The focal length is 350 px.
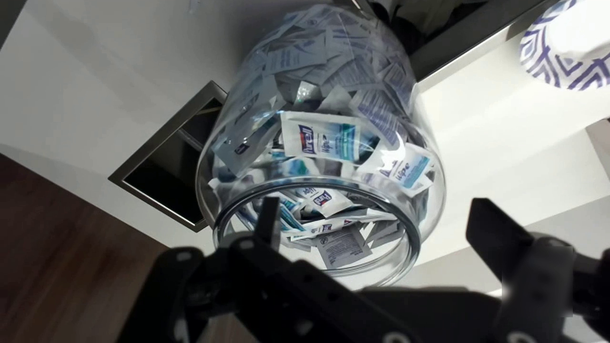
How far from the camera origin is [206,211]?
0.308 meters

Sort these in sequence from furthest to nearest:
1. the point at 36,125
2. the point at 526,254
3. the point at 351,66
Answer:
the point at 36,125 > the point at 351,66 > the point at 526,254

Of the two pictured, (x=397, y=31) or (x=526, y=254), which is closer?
(x=526, y=254)

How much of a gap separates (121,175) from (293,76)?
0.450m

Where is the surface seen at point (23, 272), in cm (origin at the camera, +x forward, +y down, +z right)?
(52.3, 15.0, -42.5)

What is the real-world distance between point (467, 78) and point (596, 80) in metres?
0.129

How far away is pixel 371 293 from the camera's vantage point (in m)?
0.096

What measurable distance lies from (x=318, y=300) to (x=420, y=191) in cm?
20.3

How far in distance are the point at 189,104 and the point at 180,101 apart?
1.3 cm

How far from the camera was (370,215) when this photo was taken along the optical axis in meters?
0.320

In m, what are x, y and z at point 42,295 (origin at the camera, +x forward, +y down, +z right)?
(0.529, 0.186, -0.401)

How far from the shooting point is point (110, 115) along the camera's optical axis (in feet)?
1.658

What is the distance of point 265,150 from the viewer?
27.1 centimetres

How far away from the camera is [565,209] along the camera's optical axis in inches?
23.63

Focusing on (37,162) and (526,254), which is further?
(37,162)

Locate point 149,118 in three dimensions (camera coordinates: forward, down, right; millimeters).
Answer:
(507, -78, -229)

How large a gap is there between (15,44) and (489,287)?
80.3 centimetres

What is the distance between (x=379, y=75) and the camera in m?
0.279

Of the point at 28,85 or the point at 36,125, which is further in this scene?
the point at 36,125

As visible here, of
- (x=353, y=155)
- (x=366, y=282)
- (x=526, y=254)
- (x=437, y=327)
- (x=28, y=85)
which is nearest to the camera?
(x=437, y=327)

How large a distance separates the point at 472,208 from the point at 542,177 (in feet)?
1.620

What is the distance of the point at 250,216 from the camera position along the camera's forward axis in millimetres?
311

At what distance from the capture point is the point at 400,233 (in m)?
0.323
